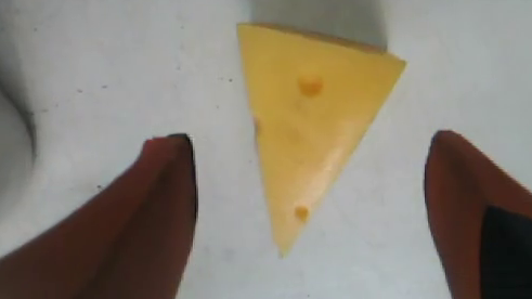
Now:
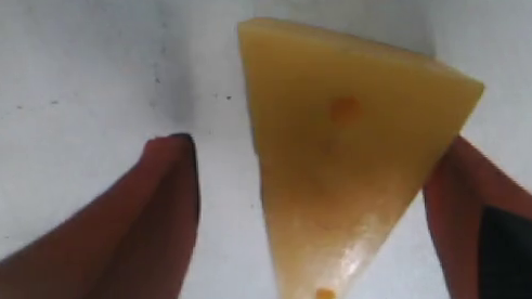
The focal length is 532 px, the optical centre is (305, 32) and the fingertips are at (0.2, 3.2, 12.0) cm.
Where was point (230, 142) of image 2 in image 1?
[232, 113]
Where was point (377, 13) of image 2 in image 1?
[337, 14]
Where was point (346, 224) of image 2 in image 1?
[314, 161]
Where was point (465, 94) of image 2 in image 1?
[392, 69]
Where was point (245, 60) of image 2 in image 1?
[242, 52]
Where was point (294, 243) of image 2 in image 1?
[278, 175]
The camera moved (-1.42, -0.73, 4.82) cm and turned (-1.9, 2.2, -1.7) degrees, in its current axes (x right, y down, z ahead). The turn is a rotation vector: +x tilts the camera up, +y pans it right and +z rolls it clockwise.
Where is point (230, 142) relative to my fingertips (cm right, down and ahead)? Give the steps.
In image 1: (232, 113)
Lens distortion: small
With the camera's turn undone = (232, 113) rotated by (1.9, -2.2, 1.7) degrees = (209, 93)
Parallax in y = 93 - 142 = -49 px
Pixels from centre = 93 - 32 = 61 px
Depth = (focal length · move down - pixels from centre · move ahead) / parallax = (532 · (-0.73) - 61 · 4.82) / (-49) = (-388.36 - 294.02) / (-49) = -682.38 / (-49) = 13.9 cm
Right of the camera = (x - centre x) · depth / focal length = (230 - 305) · 13.9 / 532 = -2.0 cm
Down from the camera = (y - centre y) · depth / focal length = (142 - 32) · 13.9 / 532 = 2.9 cm
From the fingertips = (right, down, depth) - fingertips = (-2.0, 2.9, 13.9) - (0.2, 3.2, 12.0) = (-2.2, -0.3, 1.9) cm
Would closing now pinch that exact spot? no
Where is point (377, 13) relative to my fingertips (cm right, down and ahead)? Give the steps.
In image 1: (337, 14)
Lens distortion: small
With the camera's turn undone = (337, 14) rotated by (1.9, -2.2, 1.7) degrees = (317, -3)
Parallax in x = 317 - 377 = -60 px
Pixels from centre = 317 - 305 = 12 px
Depth = (focal length · move right - pixels from centre · move ahead) / parallax = (532 · (-1.42) - 12 · 4.82) / (-60) = (-755.44 - 57.84) / (-60) = -813.28 / (-60) = 13.6 cm
Right of the camera = (x - centre x) · depth / focal length = (377 - 305) · 13.6 / 532 = 1.8 cm
Down from the camera = (y - centre y) · depth / focal length = (13 - 32) · 13.6 / 532 = -0.5 cm
From the fingertips = (right, down, depth) - fingertips = (1.8, -0.5, 13.6) - (0.2, 3.2, 12.0) = (1.6, -3.7, 1.6) cm
Would closing now pinch that exact spot? no
